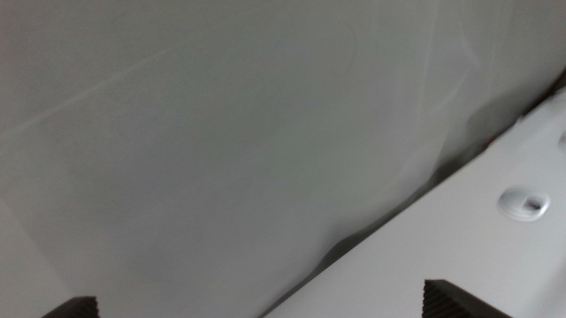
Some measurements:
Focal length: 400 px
> Which has the lower depth value, the surface at (419, 148) or the surface at (258, 117)? Tell me briefly.
The surface at (258, 117) is nearer.
> Tell me the distance from the viewpoint to the surface at (523, 264). (Unit: centimetres) Tell me briefly.
Maybe 39.5 cm.
> Say the depth of the surface at (19, 288). (Unit: centimetres) Tell me briefly.
It's about 25.1 cm away.
> which is nearer, the surface at (416, 152) or the surface at (374, 57)
Tell me briefly.
The closer one is the surface at (374, 57).
> what is distance of the surface at (185, 249) to the camera
(Unit: centimetres) Tell me briefly.
That's 32.8 cm.
> How far is the surface at (419, 148) from the surface at (185, 249) (centimetres)? Tell me briefly.
About 32.3 cm.
